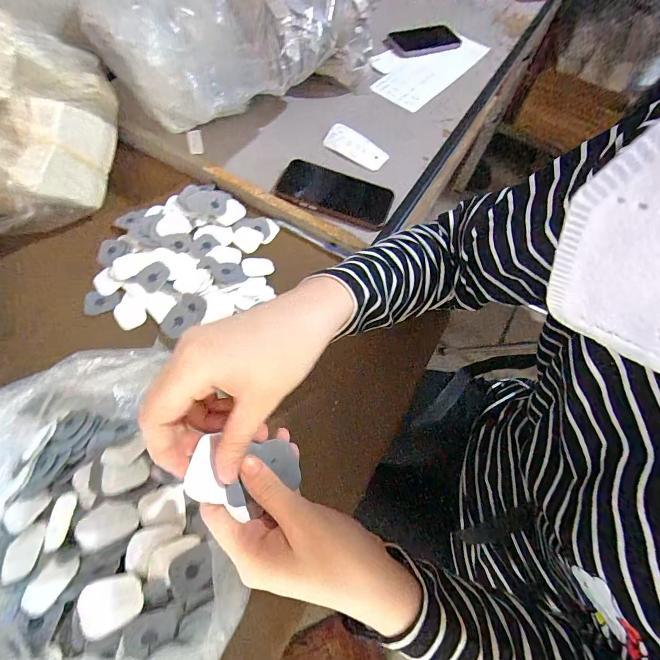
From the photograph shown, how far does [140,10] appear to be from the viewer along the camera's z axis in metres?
0.469

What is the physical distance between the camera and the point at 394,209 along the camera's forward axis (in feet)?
1.741

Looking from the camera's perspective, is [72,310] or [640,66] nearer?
[72,310]

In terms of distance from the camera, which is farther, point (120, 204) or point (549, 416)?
point (120, 204)

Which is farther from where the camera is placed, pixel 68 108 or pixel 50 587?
pixel 68 108

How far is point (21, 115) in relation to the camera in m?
0.412

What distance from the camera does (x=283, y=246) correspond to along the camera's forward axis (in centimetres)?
49.8

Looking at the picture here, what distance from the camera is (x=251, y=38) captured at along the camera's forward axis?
1.524ft

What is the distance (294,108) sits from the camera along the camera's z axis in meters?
0.608

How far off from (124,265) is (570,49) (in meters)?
1.638

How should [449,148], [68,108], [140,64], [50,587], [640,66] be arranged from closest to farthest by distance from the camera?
[50,587] < [68,108] < [140,64] < [449,148] < [640,66]

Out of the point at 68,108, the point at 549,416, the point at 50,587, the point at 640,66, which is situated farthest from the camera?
the point at 640,66

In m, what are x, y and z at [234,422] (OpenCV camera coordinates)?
(-0.057, 0.055, 0.219)

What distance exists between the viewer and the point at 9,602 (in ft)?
0.876

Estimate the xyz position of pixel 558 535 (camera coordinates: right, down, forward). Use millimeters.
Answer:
(170, 153, 273)

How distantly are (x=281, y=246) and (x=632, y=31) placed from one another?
5.232 feet

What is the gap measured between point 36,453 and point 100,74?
1.605 feet

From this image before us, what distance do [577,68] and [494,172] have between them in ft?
1.319

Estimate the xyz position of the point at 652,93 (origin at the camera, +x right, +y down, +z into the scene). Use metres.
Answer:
(1.146, -0.838, 1.305)

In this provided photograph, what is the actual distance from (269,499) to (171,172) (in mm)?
516

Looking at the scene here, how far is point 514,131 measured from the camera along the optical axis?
141.0 cm

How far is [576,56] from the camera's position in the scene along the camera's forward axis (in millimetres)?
1294

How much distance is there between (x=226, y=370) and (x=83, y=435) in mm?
219
